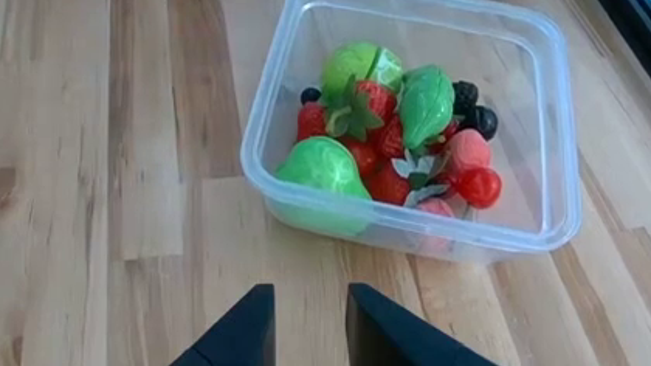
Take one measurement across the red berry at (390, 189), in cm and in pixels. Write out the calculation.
Actual size: about 2.4 cm
Edges: (375, 174), (403, 202)
Size in pixels = sqrt((403 - 375)^2 + (202 - 174)^2) = 40 px
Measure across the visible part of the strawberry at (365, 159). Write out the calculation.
Actual size: about 2.4 cm
Edges: (353, 138), (373, 171)
Size in pixels = sqrt((373 - 353)^2 + (171 - 138)^2) = 39 px
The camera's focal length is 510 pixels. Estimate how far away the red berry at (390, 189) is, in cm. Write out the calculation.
Depth = focal length * actual size / size in pixels = 510 * 2.4 / 40 = 30.6 cm
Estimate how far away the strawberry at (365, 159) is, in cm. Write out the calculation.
Depth = focal length * actual size / size in pixels = 510 * 2.4 / 39 = 31.4 cm
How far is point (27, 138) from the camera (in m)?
0.318
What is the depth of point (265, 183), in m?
0.255
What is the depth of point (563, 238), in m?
0.241
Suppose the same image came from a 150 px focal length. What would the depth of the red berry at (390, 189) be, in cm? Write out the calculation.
Depth = focal length * actual size / size in pixels = 150 * 2.4 / 40 = 9.0 cm
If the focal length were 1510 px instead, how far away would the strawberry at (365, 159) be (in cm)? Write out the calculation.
Depth = focal length * actual size / size in pixels = 1510 * 2.4 / 39 = 92.9 cm
